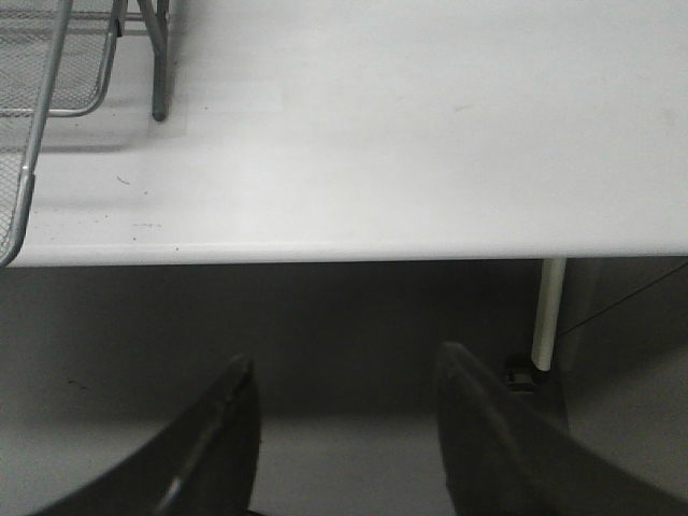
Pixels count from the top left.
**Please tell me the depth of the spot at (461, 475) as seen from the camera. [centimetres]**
9.5 cm

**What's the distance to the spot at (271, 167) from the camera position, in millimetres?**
410 mm

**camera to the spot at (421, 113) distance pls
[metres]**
0.432 m

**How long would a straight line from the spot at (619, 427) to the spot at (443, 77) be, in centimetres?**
57.0 cm

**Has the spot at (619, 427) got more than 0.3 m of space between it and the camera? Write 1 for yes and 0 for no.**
1

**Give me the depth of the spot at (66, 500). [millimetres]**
65 mm

